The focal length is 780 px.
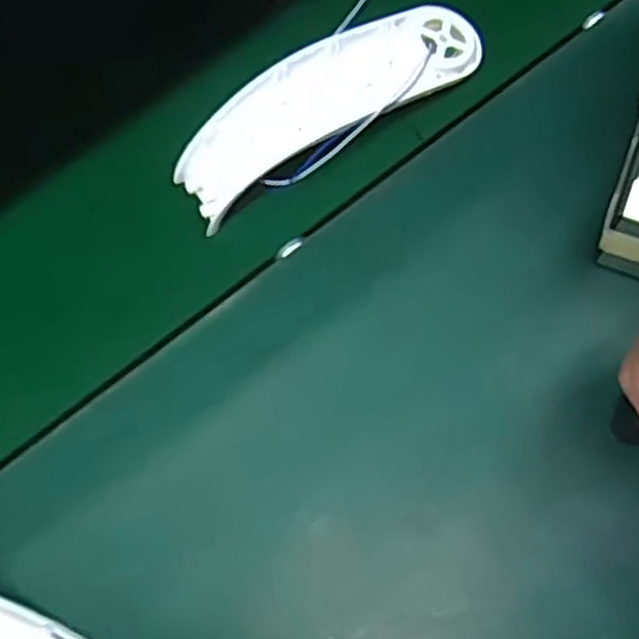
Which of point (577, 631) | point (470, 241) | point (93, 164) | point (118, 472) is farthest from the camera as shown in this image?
point (93, 164)

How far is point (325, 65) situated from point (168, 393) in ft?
0.69

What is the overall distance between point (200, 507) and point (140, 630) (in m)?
0.07

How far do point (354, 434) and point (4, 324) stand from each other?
0.24 meters

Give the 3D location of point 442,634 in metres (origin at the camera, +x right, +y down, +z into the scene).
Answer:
(0.066, 0.166, 0.404)

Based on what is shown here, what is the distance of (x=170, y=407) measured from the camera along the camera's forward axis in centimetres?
46.9

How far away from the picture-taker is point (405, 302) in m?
0.43

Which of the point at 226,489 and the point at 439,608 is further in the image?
the point at 226,489

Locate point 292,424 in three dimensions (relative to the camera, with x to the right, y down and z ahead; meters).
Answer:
(-0.013, 0.060, 0.454)

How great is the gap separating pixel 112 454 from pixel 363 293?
0.552 ft

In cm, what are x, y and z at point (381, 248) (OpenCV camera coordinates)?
(3.6, -4.0, 43.8)

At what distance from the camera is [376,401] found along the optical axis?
440mm

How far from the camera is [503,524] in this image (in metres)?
0.40

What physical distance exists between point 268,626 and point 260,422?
11.1cm

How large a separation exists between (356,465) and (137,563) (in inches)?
5.16

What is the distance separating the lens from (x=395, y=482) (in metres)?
0.43

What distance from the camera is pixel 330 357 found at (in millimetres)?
452

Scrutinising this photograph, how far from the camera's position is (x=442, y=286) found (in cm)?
42.4

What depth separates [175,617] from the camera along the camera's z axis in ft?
1.45

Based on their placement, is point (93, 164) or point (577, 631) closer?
point (577, 631)

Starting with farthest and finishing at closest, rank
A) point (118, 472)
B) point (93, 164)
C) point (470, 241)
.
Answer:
point (93, 164), point (118, 472), point (470, 241)

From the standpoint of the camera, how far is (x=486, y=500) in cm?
40.8

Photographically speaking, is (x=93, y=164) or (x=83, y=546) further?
(x=93, y=164)
